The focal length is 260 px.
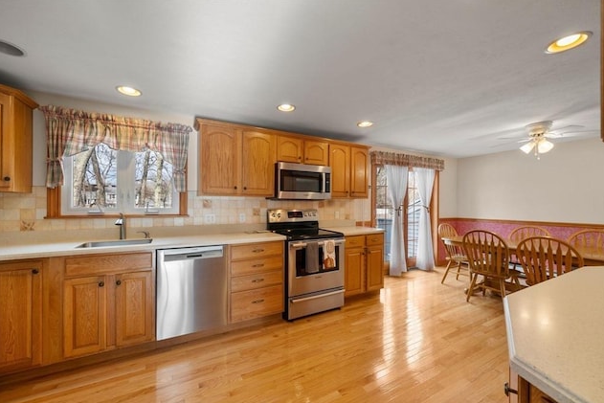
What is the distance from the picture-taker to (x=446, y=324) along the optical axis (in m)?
2.65

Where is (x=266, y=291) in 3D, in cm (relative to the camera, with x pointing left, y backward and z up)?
(37, -266, -93)

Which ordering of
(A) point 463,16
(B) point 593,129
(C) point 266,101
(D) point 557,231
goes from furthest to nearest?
(D) point 557,231 → (B) point 593,129 → (C) point 266,101 → (A) point 463,16

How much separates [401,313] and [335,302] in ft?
2.50

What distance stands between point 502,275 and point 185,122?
159 inches

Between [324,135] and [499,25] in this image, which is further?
[324,135]

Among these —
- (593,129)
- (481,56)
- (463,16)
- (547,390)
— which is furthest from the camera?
(593,129)

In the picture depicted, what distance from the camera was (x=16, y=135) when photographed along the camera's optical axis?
198 centimetres

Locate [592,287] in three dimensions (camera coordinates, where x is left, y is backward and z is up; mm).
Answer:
(-1286, -1123, -381)

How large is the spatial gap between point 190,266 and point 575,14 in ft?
9.76

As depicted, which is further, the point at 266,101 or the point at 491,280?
the point at 491,280

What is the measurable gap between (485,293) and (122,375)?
4.23 m

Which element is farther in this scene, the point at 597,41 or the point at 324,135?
the point at 324,135

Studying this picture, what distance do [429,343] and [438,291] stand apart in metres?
1.55

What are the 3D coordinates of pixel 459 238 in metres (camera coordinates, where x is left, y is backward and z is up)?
(-2.25, -3.62, -0.53)

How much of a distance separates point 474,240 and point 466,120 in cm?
147

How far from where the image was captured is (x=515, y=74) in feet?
6.09

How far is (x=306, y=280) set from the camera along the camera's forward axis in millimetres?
2836

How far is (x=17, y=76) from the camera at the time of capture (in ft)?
6.39

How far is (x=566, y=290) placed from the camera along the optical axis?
3.59ft

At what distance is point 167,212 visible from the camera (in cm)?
275

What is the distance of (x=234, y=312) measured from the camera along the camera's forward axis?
2484 millimetres

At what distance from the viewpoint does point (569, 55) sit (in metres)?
1.62
